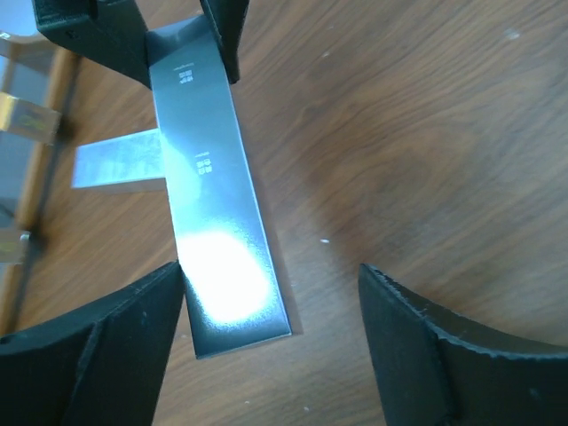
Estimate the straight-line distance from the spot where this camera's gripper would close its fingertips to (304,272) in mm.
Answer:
97

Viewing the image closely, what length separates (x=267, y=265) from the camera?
0.425ft

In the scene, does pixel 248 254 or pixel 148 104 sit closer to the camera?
pixel 248 254

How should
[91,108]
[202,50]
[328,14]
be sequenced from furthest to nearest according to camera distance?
[91,108] → [328,14] → [202,50]

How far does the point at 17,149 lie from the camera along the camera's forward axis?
48.3 cm

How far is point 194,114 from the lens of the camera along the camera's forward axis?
0.517 feet

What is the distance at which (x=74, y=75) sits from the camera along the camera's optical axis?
45.8 centimetres

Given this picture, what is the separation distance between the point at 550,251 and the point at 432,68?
0.413 feet

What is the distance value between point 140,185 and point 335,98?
0.19 m

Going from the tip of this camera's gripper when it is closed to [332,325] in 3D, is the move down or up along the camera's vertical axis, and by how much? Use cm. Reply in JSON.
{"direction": "down", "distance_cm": 4.7}

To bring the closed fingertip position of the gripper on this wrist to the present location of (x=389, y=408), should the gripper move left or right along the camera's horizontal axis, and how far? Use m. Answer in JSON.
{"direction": "right", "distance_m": 0.039}

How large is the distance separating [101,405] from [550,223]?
0.20 m

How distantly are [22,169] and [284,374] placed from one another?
46.0 centimetres

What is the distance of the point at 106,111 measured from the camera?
405 millimetres

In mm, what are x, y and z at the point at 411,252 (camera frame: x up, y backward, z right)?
(-22, -207, 73)

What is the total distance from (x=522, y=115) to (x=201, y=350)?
200 millimetres

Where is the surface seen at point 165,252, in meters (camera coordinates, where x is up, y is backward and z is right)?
(-0.034, -0.318, -0.114)

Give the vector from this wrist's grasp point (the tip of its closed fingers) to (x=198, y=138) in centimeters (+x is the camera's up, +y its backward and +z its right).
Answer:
(5.9, -0.5, -3.2)

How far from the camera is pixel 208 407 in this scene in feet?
0.88

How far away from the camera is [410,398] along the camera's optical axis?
87 millimetres

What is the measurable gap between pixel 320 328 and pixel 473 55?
0.639 feet

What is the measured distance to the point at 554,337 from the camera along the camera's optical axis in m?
0.17

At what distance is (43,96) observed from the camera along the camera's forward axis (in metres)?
0.46

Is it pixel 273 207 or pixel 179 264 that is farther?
pixel 273 207

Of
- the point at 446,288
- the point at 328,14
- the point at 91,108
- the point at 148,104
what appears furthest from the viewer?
the point at 91,108

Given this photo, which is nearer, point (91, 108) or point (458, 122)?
point (458, 122)

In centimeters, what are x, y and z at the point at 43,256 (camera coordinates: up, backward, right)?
(-5.2, -43.2, -31.0)
